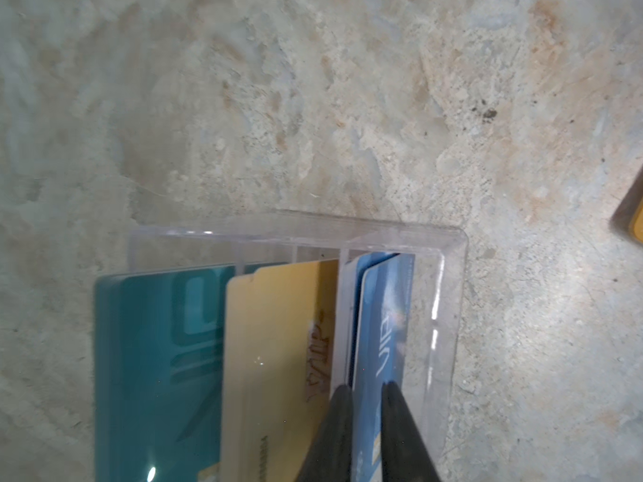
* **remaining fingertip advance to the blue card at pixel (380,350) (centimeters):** 2.4
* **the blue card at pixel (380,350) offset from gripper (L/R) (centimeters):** right: 0.6
